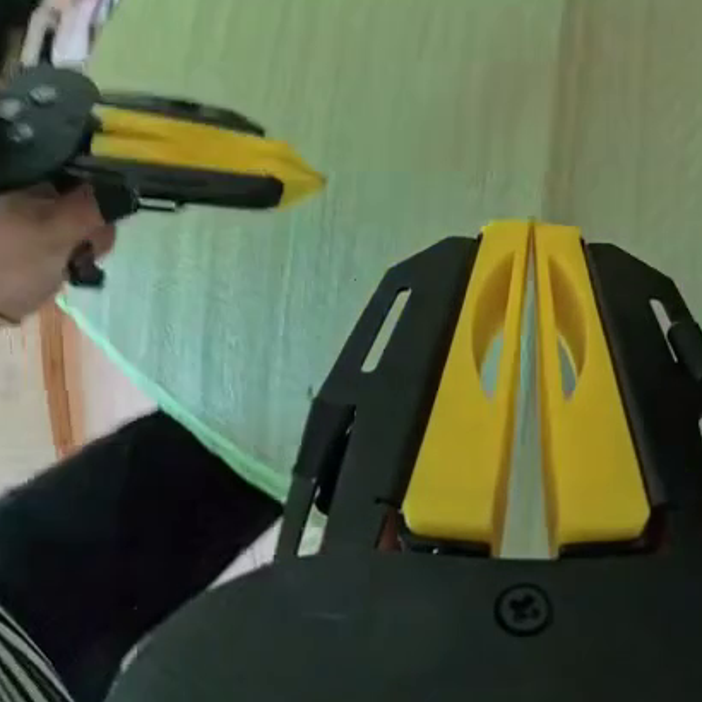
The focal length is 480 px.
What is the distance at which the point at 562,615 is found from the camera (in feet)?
0.16

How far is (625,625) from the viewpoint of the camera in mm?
44

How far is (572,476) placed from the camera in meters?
0.07

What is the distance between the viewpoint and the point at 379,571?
0.190 ft

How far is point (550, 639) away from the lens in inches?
1.83

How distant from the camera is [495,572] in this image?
54mm

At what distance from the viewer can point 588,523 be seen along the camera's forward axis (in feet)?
0.20

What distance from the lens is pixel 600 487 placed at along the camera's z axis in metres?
0.06

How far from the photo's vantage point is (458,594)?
0.05 meters
